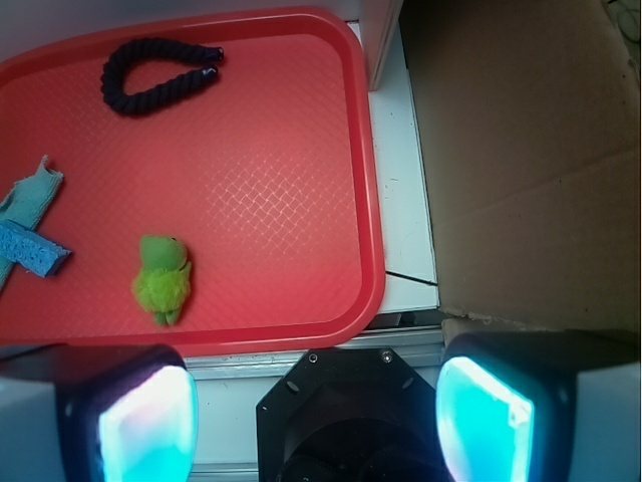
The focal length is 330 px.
Can you tell if the cloth is more than 20 centimetres away from the camera? Format: JSON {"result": true}
Find the depth of the blue sponge. Give it in centimeters. Round it. Format: JSON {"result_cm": 27}
Please give distance of point (207, 338) from point (314, 330). Give it in centimeters. Round it. Format: JSON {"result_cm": 9}
Along the viewing direction, how far away is point (145, 29)? Give it in centimeters. Round it. Format: JSON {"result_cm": 30}
